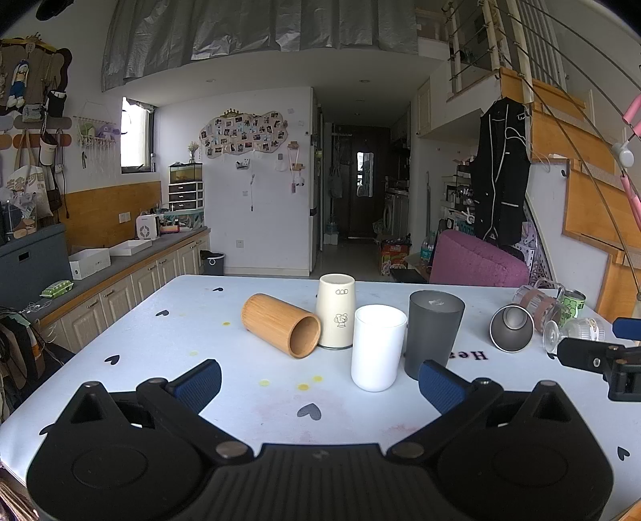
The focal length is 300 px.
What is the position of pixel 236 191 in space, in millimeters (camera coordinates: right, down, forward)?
(-796, -966, 2672)

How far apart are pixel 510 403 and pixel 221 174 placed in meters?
2.961

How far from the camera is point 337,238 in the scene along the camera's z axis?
420.5 centimetres

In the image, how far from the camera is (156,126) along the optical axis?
240.0cm

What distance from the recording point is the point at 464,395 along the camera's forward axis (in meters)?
0.095

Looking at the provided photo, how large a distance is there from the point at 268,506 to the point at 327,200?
4303mm

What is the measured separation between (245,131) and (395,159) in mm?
2595

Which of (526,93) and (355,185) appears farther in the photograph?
(355,185)

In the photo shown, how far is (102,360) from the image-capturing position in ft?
1.233

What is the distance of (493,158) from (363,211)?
3.589m

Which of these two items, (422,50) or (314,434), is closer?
(314,434)

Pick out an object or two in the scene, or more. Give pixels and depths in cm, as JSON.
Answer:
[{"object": "counter", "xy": [146, 251], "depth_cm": 186.7}]

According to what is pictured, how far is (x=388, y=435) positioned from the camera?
0.284 meters

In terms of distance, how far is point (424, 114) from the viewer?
206.4cm

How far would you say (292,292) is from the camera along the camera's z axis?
0.661m

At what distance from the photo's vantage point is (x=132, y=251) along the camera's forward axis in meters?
1.789

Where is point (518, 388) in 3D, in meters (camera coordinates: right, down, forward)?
(0.276, 0.133, 0.334)

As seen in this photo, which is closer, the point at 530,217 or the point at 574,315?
the point at 574,315
